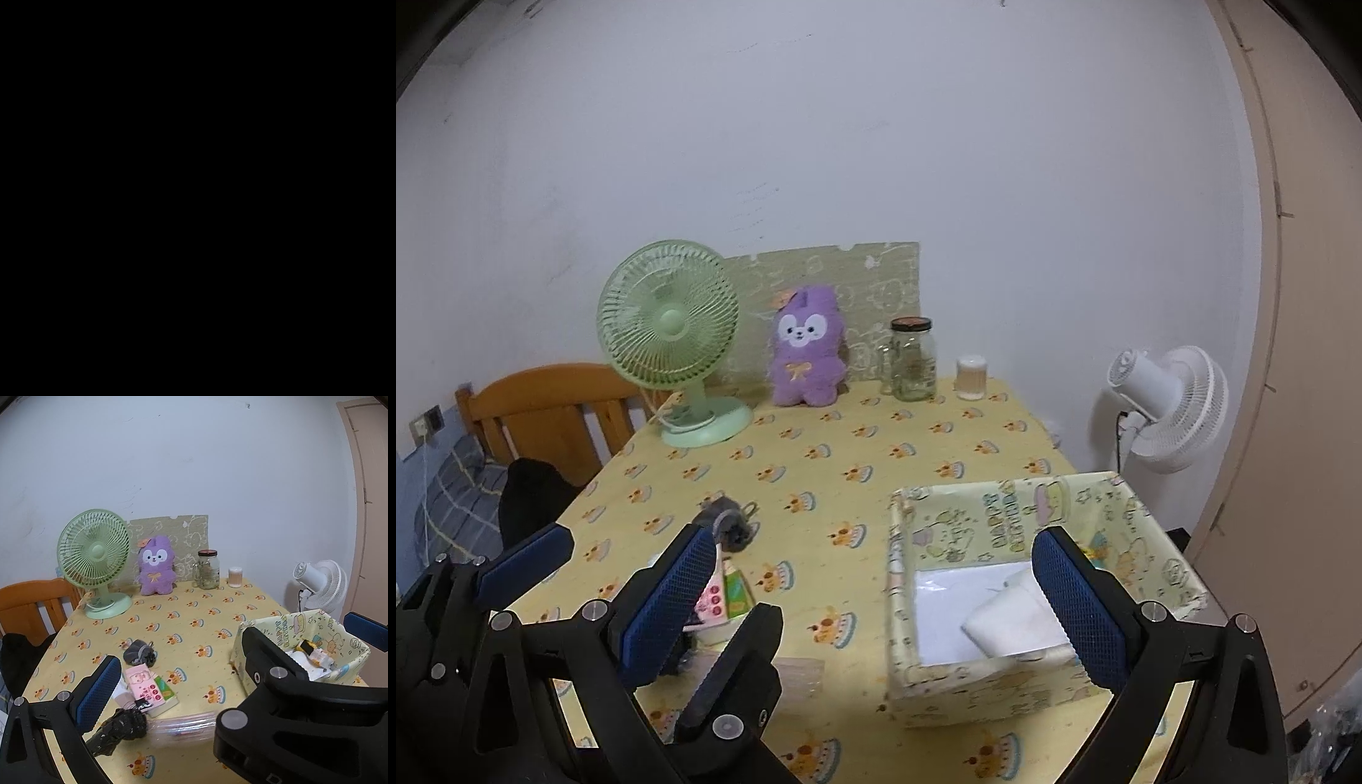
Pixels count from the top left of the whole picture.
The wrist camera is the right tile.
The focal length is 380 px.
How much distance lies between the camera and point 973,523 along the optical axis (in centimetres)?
28.2

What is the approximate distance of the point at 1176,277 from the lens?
711 millimetres

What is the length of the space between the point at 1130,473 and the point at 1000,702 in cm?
100.5

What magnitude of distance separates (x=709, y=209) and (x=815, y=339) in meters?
0.355

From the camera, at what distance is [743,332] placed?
0.743 metres

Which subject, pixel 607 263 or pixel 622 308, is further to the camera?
pixel 607 263

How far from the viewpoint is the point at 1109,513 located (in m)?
0.269

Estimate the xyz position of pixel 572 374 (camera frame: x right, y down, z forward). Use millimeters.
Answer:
(-745, -57, 715)

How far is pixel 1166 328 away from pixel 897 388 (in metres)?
0.711

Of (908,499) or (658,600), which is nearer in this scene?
(658,600)

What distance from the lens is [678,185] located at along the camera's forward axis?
0.620m

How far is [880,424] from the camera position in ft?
1.983

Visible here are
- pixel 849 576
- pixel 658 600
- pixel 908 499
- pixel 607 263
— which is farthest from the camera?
pixel 607 263

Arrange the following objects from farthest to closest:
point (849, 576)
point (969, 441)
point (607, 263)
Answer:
1. point (607, 263)
2. point (969, 441)
3. point (849, 576)

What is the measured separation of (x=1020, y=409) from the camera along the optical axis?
627 millimetres

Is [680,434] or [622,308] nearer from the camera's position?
[622,308]

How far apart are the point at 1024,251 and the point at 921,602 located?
2.215 feet

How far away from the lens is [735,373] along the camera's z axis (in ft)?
2.533

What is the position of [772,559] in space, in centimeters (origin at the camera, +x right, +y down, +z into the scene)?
(-10.3, 16.3, 33.8)

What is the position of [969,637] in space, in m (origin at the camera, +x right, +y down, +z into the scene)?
(0.069, 0.183, 0.238)

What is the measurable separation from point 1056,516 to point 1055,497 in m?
0.018

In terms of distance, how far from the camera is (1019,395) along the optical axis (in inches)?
32.02

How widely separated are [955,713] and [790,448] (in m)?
0.437
